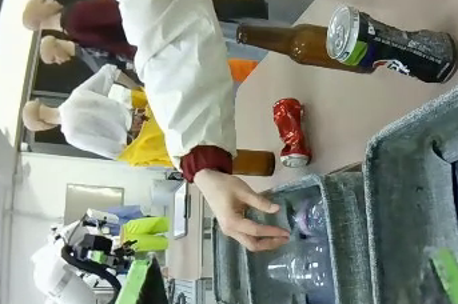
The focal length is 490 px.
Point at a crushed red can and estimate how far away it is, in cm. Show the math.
Position in the image: (295, 155)
Edge pixels: (287, 99), (297, 165)
Span in the image = sqrt((297 - 287)^2 + (165 - 99)^2) = 67 px
Real span ≈ 12.1 cm
Distance = focal length * real span / span in the image = 490 * 12.1 / 67 = 88.5 cm
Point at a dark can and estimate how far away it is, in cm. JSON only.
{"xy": [361, 42], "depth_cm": 44.7}
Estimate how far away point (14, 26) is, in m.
5.00
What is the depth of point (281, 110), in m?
0.86
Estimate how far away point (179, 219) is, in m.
2.87
